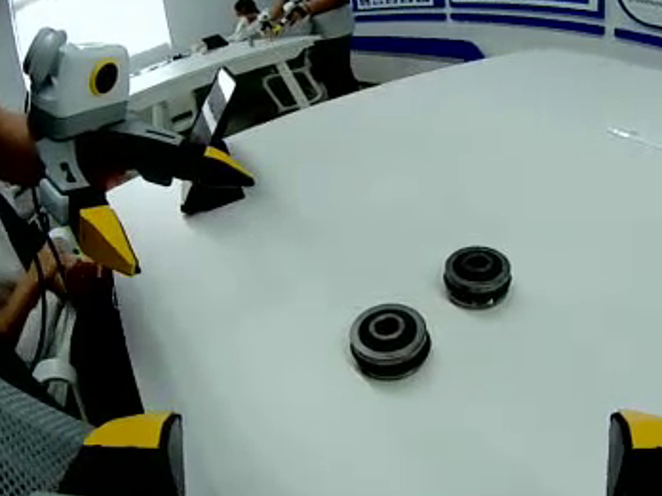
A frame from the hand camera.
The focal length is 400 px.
I'm trying to figure out how much farther back the spot at pixel [605, 37] is than the spot at pixel [392, 141]. Any idea? Give it in mm. -> 1111 millimetres
depth of the spot at pixel [516, 466]
Give it in mm. -> 147 millimetres
Which sits in front relative to the camera, the spot at pixel [111, 183] or the spot at pixel [369, 331]? -> The spot at pixel [369, 331]
closer one? the spot at pixel [419, 80] / the spot at pixel [193, 306] -> The spot at pixel [193, 306]
need distance the spot at pixel [605, 37] to the spot at pixel [419, 80]
Give it in mm. -> 1757 millimetres
